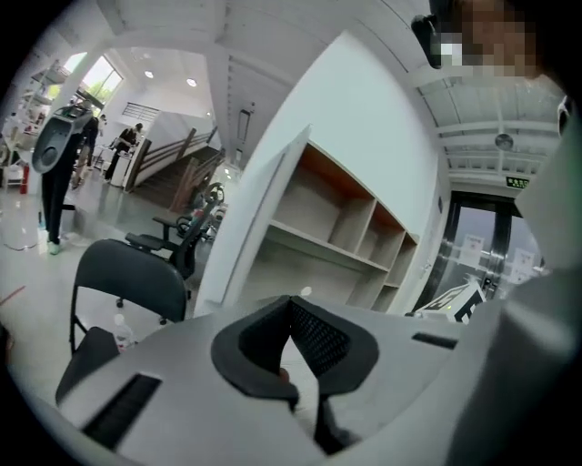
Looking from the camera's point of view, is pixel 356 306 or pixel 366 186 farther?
pixel 356 306

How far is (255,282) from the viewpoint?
0.466 m

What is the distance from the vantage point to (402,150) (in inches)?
25.18

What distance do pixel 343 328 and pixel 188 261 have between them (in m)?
1.220

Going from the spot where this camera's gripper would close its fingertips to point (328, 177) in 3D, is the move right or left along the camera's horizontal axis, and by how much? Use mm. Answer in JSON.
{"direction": "right", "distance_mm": 121}

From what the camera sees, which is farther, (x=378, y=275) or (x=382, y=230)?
(x=382, y=230)

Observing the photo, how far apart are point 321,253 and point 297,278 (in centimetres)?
13.5

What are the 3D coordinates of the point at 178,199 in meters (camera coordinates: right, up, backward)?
(-2.623, 0.743, -2.663)

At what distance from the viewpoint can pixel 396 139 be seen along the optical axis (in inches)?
23.65

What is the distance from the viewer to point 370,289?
0.594 meters

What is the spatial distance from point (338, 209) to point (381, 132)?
20.26 inches

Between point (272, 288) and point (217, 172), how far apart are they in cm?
552.8

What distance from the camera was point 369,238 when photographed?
64.4 cm

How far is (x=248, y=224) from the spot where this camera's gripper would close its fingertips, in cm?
34.0

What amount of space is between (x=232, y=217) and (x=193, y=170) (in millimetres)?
3364

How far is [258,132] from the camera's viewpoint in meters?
2.839

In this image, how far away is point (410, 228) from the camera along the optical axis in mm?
834

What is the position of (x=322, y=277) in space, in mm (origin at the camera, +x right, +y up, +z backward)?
(141, -201, -573)

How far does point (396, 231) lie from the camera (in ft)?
1.914

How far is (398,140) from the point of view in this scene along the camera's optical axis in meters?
0.613

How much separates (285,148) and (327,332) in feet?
1.544

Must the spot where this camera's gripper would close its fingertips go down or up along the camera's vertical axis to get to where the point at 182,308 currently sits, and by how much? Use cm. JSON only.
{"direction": "down", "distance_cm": 20.4}

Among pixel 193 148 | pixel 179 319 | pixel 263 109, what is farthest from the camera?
pixel 193 148

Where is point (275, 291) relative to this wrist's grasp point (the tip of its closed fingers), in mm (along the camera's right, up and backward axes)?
(-63, -181, -394)

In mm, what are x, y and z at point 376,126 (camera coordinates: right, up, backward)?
(441, 532, -526)

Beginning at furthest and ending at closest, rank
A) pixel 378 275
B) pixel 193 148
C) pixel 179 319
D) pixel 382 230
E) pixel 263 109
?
pixel 193 148 > pixel 263 109 > pixel 382 230 > pixel 378 275 > pixel 179 319

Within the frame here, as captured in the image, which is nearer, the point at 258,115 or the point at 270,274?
the point at 270,274
